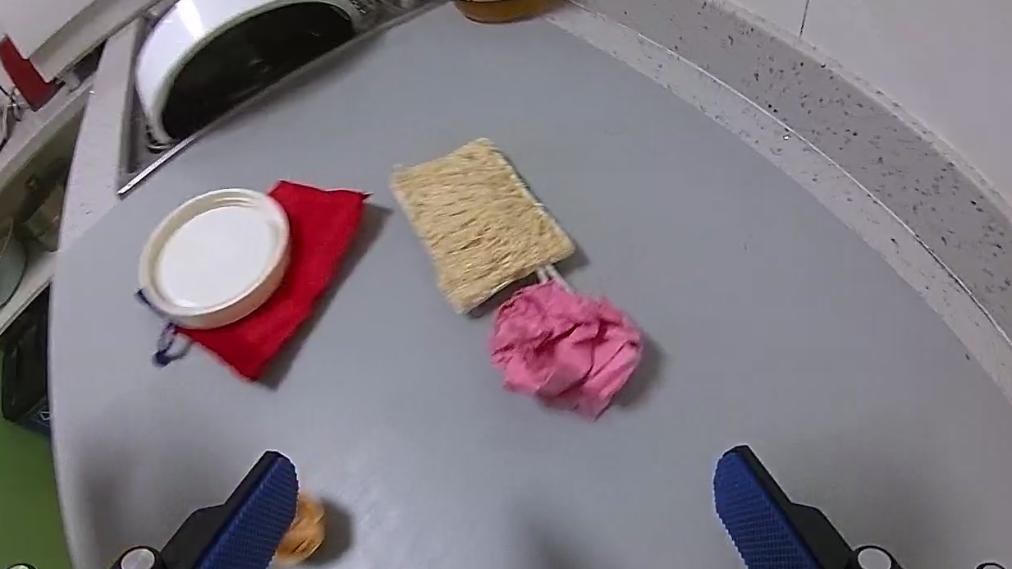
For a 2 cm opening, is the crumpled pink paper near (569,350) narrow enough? nope
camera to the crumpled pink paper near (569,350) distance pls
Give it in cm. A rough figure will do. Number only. 20
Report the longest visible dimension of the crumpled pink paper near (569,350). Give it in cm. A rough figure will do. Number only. 6
